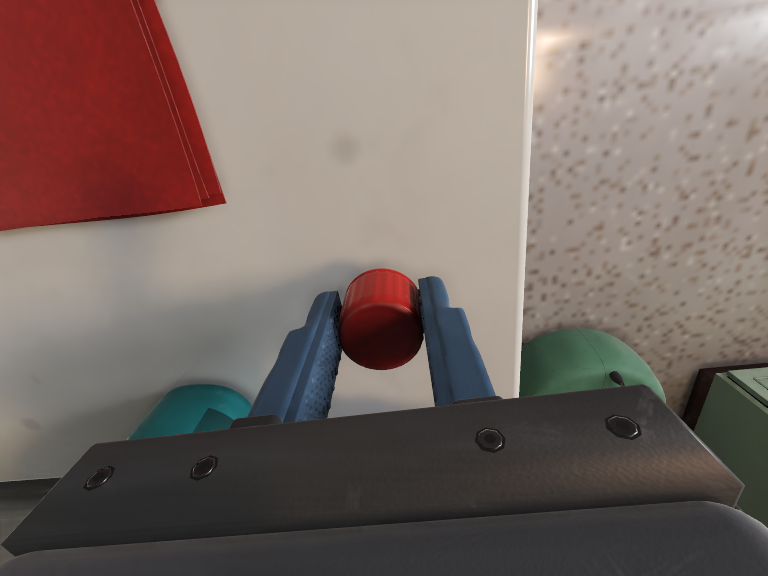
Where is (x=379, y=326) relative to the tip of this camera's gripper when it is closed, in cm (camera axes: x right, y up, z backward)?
(-0.1, -0.8, 2.2)

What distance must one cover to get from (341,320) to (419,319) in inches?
1.19

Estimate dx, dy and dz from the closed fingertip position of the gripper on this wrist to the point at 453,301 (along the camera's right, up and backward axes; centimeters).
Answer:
(4.1, -0.1, -4.0)

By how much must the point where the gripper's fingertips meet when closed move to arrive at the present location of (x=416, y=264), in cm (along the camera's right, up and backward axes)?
(1.9, 2.0, -3.0)

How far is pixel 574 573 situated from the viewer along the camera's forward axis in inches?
1.49

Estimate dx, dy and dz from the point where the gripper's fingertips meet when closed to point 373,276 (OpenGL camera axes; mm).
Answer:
(-3, 12, 10)

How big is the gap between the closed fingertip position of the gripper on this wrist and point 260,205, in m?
0.080

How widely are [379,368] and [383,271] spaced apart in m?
0.041

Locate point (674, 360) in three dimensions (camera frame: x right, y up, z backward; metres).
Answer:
(1.077, -0.269, -1.248)

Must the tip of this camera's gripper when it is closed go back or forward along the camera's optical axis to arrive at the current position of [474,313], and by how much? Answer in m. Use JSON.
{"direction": "forward", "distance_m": 0.043}

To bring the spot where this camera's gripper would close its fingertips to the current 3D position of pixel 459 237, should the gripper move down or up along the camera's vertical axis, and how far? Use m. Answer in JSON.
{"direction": "up", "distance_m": 0.033}

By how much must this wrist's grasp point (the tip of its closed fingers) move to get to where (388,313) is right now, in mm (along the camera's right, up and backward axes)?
(3, -3, 25)

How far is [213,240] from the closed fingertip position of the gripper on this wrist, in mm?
99

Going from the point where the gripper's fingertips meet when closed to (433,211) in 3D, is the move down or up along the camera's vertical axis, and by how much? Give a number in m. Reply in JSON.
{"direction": "up", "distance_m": 0.046}

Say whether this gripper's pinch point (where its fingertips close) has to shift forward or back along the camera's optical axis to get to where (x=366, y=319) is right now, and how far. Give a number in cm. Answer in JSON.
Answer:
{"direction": "back", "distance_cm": 2.4}

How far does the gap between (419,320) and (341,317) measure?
30 mm

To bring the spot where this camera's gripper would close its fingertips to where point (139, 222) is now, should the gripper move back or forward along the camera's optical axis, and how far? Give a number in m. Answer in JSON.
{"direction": "forward", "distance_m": 0.023}

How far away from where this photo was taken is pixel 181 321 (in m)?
0.203

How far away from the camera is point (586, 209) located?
3.304ft

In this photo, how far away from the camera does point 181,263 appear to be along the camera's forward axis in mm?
186
